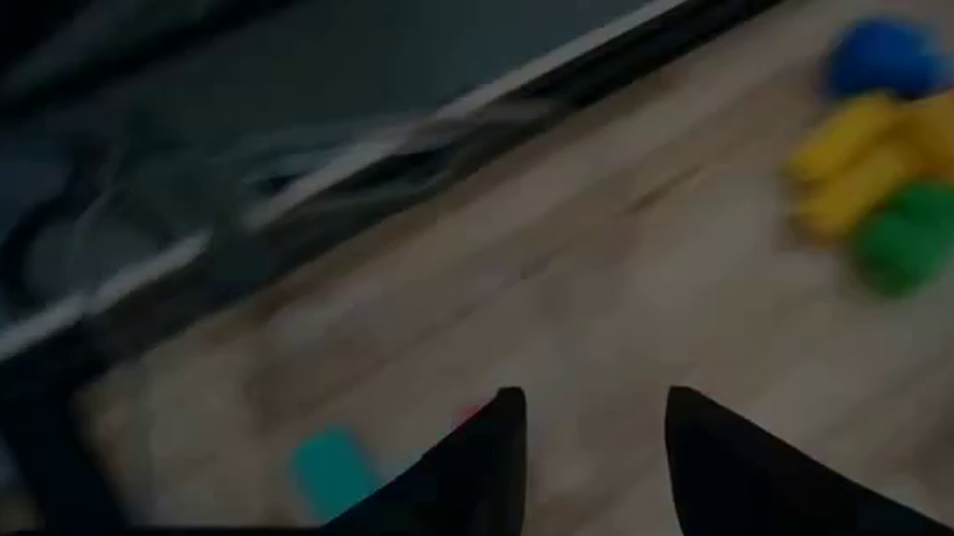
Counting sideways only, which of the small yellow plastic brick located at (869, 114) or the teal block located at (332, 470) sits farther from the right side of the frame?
The teal block.
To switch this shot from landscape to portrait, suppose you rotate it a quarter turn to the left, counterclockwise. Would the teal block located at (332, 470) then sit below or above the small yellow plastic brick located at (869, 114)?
Below.
